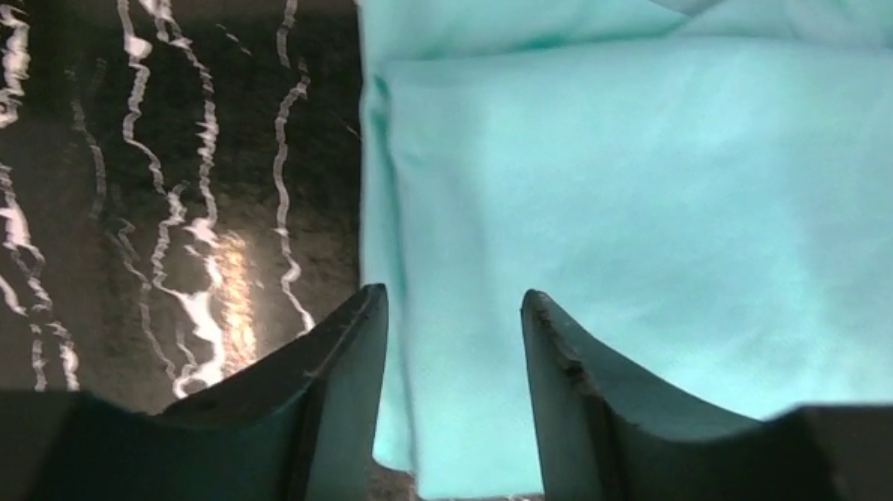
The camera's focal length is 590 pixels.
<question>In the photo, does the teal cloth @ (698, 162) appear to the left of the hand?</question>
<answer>No.</answer>
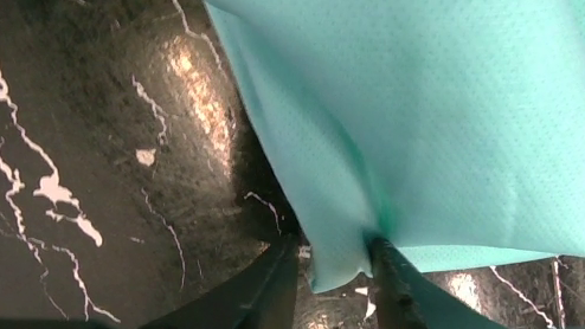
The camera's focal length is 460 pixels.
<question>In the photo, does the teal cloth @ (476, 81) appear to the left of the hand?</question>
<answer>No.</answer>
